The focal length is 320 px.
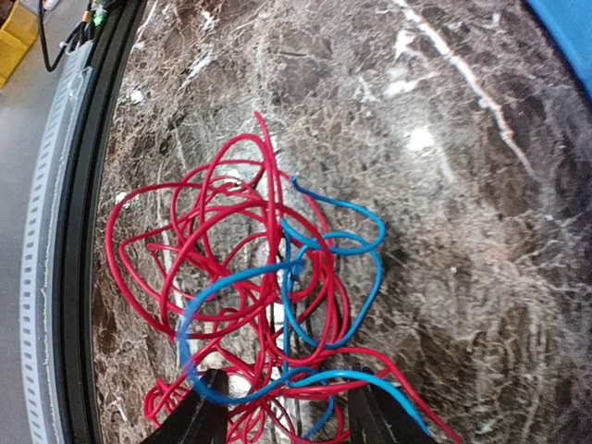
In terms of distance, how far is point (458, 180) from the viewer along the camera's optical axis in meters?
0.111

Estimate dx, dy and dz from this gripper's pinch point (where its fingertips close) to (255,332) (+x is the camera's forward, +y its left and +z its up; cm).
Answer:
(3.4, 1.4, 0.6)

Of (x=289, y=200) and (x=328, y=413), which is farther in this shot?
(x=289, y=200)

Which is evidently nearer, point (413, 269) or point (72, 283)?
point (413, 269)

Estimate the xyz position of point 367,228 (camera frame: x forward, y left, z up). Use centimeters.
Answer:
(12.1, -3.1, -0.2)

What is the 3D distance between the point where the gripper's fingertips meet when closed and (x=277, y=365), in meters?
0.025

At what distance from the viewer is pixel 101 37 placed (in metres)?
0.260

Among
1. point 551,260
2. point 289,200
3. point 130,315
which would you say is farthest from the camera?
point 130,315

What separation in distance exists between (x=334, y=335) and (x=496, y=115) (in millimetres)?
113

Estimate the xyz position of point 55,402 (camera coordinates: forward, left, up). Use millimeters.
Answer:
(171, 179, -138)

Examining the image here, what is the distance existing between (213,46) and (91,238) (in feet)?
0.490

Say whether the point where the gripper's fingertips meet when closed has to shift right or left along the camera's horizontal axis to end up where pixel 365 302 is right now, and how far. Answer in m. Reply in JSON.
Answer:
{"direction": "right", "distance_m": 0.029}

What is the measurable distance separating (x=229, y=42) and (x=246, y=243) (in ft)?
0.423

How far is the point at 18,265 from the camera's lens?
0.223 metres

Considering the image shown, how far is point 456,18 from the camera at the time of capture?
0.124 m

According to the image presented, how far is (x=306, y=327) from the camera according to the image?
121 millimetres

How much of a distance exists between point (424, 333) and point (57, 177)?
11.01 inches

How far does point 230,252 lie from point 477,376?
0.116 metres

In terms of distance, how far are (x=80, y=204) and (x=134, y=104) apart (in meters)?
0.083

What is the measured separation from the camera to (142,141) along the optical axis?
183 mm

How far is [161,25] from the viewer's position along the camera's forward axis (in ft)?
0.701

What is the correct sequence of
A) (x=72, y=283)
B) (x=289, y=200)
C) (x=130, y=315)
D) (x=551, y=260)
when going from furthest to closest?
(x=72, y=283), (x=130, y=315), (x=289, y=200), (x=551, y=260)

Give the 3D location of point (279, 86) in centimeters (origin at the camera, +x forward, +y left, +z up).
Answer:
(15.2, 0.4, 7.0)

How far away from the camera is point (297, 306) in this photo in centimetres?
12.3

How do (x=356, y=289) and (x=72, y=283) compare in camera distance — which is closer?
(x=356, y=289)

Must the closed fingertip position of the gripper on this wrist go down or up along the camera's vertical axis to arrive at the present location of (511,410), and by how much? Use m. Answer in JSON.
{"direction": "down", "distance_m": 0.019}

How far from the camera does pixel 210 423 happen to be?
0.243 feet
